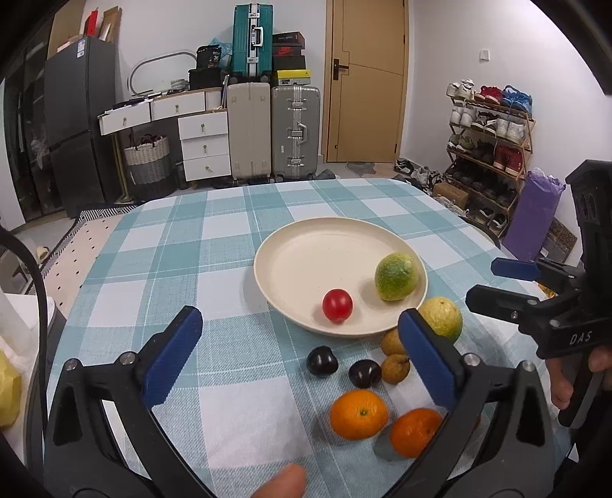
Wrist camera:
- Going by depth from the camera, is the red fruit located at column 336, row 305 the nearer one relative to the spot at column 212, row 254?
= Yes.
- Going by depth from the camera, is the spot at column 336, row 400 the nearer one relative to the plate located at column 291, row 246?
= Yes.
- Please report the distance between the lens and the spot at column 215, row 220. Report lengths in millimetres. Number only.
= 432
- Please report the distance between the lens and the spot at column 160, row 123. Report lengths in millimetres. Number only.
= 1570
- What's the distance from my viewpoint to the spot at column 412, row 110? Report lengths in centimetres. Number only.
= 205.2
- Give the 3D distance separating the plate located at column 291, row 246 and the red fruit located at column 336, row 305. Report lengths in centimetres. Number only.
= 14.0
